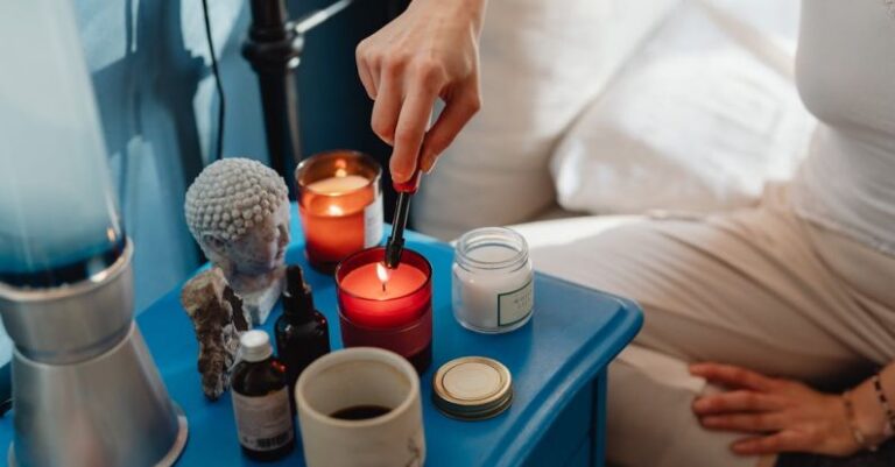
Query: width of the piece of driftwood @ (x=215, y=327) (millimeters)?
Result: 40 mm
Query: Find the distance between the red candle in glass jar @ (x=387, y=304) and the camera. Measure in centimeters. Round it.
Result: 112 cm
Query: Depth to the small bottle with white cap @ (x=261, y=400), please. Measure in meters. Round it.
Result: 1.06 m
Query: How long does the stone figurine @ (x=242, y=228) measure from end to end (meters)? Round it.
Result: 0.13 m
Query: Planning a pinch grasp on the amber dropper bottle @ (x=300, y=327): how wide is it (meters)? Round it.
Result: 0.04 m
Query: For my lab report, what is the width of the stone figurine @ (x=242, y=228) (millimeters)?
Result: 73 mm
